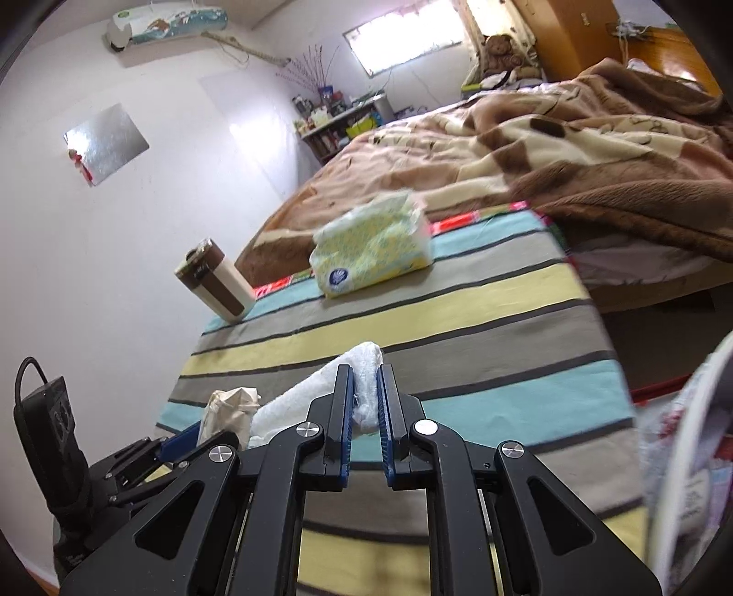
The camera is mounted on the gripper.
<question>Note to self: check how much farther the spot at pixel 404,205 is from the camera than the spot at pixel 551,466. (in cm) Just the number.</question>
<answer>17.6</answer>
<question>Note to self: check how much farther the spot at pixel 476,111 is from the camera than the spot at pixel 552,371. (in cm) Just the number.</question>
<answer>45.8</answer>
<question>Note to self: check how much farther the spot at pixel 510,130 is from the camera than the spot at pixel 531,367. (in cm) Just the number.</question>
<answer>28.9</answer>
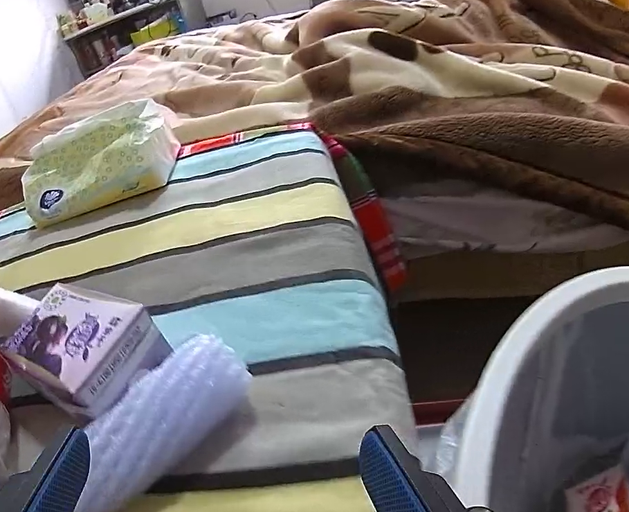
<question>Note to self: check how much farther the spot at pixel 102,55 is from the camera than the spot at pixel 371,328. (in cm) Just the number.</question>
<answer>184.4</answer>
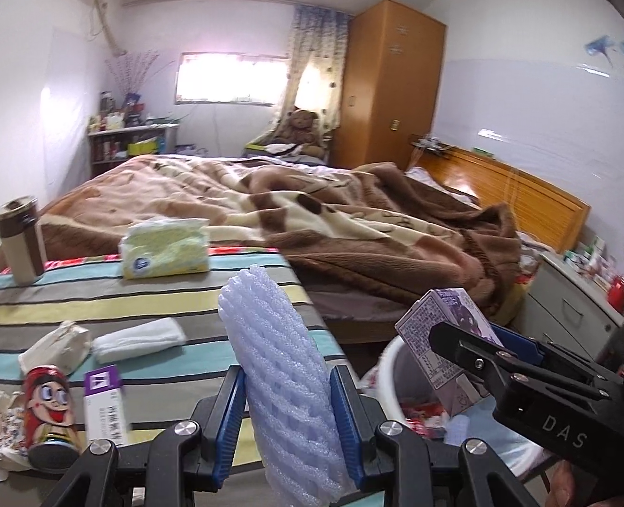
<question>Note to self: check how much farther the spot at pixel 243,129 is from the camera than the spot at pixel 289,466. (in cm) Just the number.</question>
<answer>240.6</answer>
